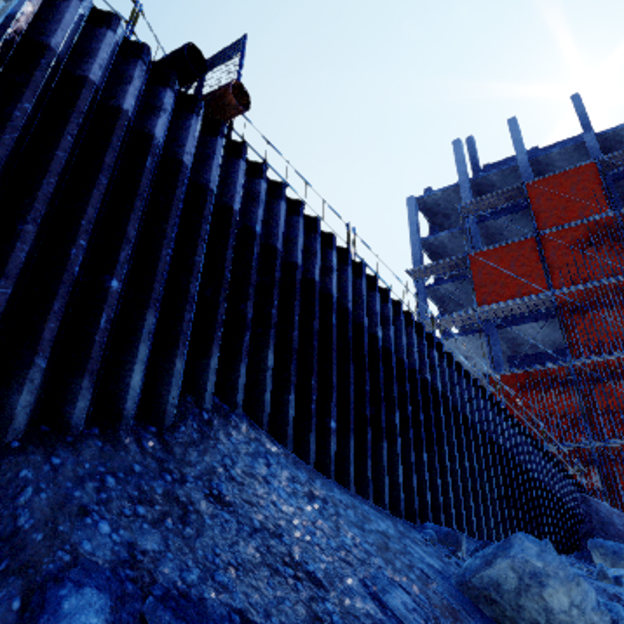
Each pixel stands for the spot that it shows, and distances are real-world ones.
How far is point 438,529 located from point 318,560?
15.1 feet

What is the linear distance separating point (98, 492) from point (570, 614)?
4.13 metres

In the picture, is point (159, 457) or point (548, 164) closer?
point (159, 457)

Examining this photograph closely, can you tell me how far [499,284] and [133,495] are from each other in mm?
32948

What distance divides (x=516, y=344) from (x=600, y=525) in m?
19.5

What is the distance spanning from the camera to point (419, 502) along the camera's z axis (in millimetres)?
10016

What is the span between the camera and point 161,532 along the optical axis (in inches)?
153

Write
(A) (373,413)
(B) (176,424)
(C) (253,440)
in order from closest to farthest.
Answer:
(B) (176,424) → (C) (253,440) → (A) (373,413)

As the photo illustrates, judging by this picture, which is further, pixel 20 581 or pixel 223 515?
pixel 223 515

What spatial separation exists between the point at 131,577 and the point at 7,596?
0.69 m

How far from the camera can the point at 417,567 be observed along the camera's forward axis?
19.8 feet

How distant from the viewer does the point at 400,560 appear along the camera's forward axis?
19.0 ft

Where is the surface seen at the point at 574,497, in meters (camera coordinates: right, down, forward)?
(7.62, 5.36, 19.47)

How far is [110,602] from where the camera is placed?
3.10 meters

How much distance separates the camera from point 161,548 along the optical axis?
3741 mm

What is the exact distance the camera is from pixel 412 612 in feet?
16.0

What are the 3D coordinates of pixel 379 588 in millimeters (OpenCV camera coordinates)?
(458, 2115, 4891)

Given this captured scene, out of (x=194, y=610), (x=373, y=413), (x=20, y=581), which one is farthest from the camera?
(x=373, y=413)

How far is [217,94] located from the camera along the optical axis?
722 centimetres

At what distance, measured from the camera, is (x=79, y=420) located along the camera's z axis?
448 centimetres

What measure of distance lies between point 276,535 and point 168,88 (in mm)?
5086

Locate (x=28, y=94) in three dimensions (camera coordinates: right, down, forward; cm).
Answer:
(-263, -201, 461)

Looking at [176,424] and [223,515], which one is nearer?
[223,515]
